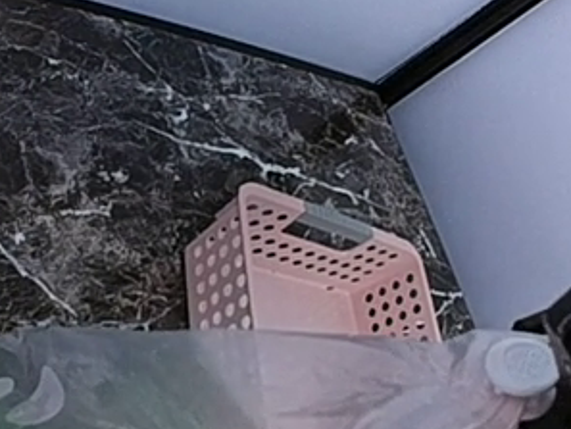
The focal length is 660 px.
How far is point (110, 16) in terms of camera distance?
1.883 ft

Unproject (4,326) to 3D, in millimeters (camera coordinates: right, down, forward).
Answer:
(-171, 69, 375)

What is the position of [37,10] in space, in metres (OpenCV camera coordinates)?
(-0.209, -0.170, 0.510)

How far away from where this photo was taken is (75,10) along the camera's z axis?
0.543m

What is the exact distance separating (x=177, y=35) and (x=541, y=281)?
533mm

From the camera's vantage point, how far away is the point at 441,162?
904 mm

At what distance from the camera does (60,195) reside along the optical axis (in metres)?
0.448

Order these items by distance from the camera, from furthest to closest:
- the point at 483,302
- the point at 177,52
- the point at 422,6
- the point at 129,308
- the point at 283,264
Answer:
1. the point at 483,302
2. the point at 422,6
3. the point at 177,52
4. the point at 283,264
5. the point at 129,308

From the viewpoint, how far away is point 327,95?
30.79 inches

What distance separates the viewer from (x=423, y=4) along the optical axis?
779 mm

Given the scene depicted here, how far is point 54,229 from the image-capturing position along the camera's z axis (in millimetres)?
432

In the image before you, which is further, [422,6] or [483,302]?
[483,302]

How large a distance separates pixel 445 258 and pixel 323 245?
0.855ft

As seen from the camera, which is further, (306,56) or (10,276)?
(306,56)

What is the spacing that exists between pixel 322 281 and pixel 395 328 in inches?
3.05

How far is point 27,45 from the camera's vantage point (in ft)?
1.595

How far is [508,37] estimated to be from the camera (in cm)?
83.8

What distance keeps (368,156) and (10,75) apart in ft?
1.451

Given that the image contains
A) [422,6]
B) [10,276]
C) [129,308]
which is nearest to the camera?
[10,276]

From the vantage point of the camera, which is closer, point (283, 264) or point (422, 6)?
point (283, 264)

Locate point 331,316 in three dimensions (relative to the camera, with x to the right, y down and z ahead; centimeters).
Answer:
(4.1, 9.1, 58.8)

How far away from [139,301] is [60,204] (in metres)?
0.087

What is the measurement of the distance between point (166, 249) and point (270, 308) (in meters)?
0.101
